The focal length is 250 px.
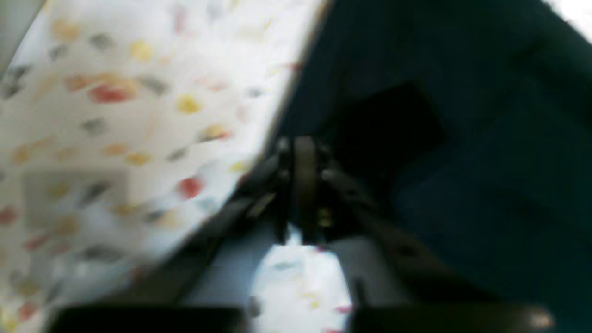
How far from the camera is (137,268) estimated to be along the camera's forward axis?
0.14 metres

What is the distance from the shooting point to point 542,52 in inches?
7.79

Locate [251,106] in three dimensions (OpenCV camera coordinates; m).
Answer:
(-0.030, -0.039, 0.156)

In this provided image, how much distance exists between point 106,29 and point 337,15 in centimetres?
13.7

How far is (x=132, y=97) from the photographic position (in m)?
0.14

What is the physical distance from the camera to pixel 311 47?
0.16 meters

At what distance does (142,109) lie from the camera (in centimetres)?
14.3

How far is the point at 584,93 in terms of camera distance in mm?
204

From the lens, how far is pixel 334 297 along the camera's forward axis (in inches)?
6.55

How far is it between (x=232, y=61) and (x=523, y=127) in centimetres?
22.4

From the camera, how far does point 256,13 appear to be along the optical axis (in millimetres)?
156

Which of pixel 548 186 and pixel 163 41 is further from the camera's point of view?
pixel 548 186

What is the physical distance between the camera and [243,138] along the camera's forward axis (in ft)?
0.51

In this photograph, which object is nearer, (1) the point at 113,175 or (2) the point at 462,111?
(1) the point at 113,175

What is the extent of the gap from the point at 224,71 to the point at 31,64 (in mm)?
95

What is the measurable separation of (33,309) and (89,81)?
12.5cm

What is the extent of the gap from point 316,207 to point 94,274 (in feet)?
0.44

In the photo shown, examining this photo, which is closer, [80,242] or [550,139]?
[80,242]

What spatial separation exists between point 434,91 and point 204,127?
0.523 feet

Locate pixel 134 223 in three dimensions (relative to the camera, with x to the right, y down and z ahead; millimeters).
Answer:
(-95, 31, 142)

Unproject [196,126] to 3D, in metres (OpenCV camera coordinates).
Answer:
(-0.062, -0.026, 0.149)
